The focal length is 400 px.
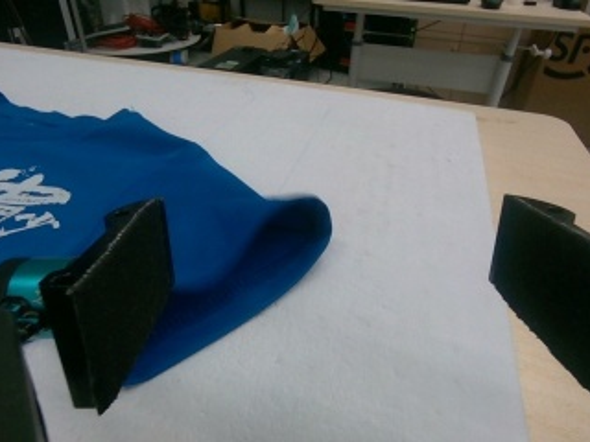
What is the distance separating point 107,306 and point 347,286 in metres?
0.121

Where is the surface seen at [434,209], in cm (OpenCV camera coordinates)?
(7.9, -0.7, 22.8)

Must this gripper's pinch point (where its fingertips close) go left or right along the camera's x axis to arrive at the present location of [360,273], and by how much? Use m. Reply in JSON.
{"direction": "right", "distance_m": 0.023}

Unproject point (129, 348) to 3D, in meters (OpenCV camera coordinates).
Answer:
(-0.034, 0.026, 0.081)

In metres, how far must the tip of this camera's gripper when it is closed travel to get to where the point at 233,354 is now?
0.063

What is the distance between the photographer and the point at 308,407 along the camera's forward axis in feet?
0.437

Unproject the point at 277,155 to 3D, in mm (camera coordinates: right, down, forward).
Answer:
(-12, -45, 276)

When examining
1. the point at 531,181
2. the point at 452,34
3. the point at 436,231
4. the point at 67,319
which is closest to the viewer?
the point at 67,319

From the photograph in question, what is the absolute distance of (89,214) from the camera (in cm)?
20.9

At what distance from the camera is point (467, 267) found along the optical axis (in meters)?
0.189

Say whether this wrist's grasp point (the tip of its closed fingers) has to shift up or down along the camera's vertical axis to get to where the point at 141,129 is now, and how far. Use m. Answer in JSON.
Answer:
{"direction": "up", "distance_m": 0.071}

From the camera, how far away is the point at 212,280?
0.171m

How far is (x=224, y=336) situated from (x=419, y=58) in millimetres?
1691

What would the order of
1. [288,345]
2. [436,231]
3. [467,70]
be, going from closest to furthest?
[288,345] < [436,231] < [467,70]

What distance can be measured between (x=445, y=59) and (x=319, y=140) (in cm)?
151.7

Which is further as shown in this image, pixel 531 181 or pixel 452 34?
pixel 452 34

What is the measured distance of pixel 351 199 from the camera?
9.21 inches

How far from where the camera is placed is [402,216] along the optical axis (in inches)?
8.75

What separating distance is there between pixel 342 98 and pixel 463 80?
1457 mm

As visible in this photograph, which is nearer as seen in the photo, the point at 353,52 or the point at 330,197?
the point at 330,197

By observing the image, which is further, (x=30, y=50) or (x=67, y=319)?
(x=30, y=50)

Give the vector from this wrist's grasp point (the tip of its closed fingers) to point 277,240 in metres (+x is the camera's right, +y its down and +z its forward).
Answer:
(-0.016, 0.001, 0.080)

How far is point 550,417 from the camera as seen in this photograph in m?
0.136

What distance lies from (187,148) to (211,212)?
7.0 cm

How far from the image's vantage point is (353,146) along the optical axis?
28.9 cm

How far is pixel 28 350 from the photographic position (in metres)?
0.146
